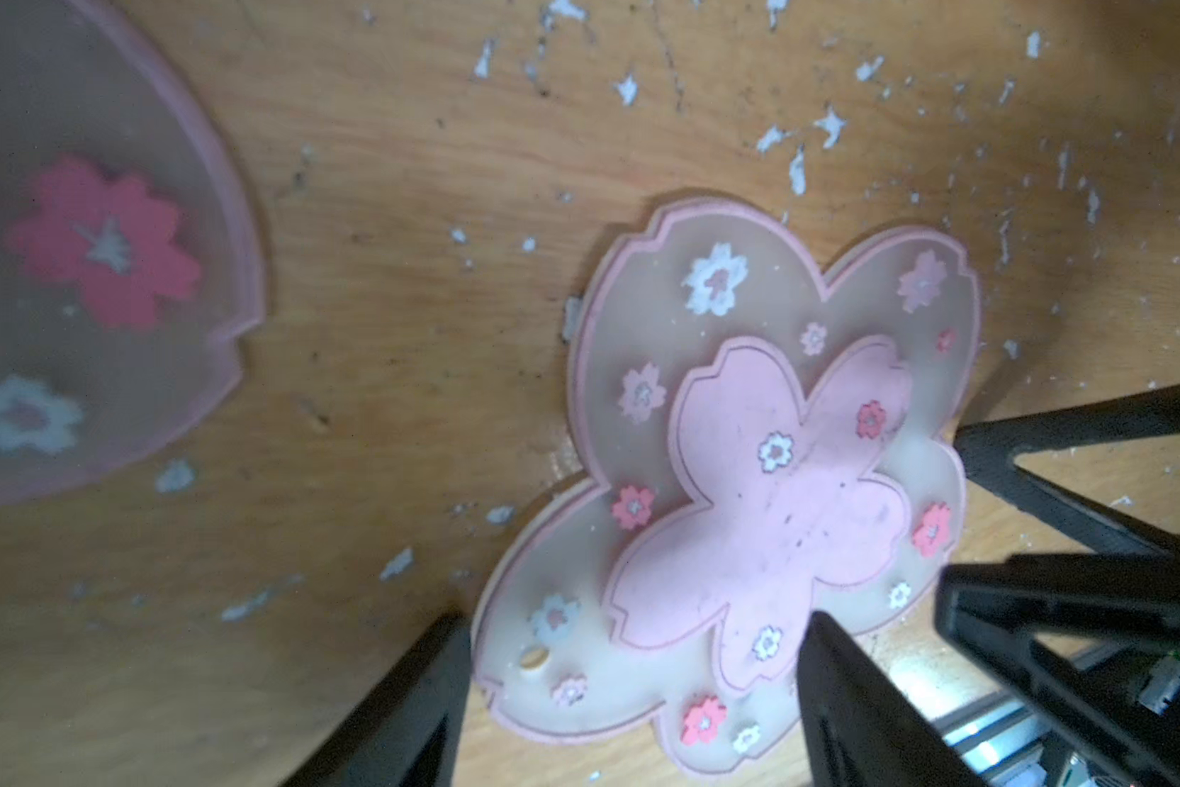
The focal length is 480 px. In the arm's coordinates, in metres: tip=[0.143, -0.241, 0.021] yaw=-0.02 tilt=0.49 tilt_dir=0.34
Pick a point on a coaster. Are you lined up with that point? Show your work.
Coaster: pixel (772, 481)
Spot straight below the gripper: (587, 586)
Gap right in the picture: about 0.051 m
Gap up in the picture: about 0.013 m
Picture right, in the arm's axes = (cos(yaw), sin(yaw)) = (cos(-0.02), sin(-0.02)) = (1.000, -0.020)
Picture up, in the arm's axes = (-sin(yaw), cos(yaw)) = (0.020, 1.000)
Move = gap right * picture right + gap up * picture up = 0.051 * (1.000, -0.020) + 0.013 * (0.020, 1.000) = (0.051, 0.012) m
Target = tip + move = (0.143, -0.241) + (0.051, 0.012) = (0.194, -0.229) m
Length of the move = sqrt(0.051^2 + 0.012^2) = 0.052 m
Lined up (within 0.02 m)? 0.052 >= 0.02, so no
